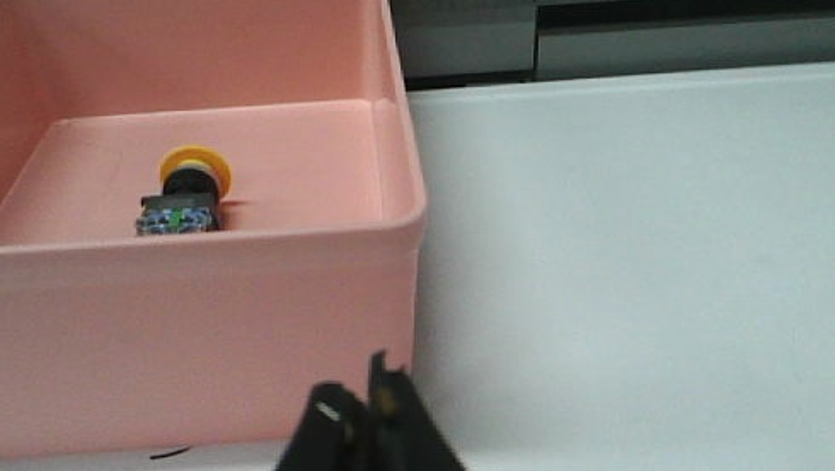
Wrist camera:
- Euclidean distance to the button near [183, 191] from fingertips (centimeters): 33
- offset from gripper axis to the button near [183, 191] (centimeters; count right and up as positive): (-9, -7)
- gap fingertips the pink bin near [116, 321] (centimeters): 19
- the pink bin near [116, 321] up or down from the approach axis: down
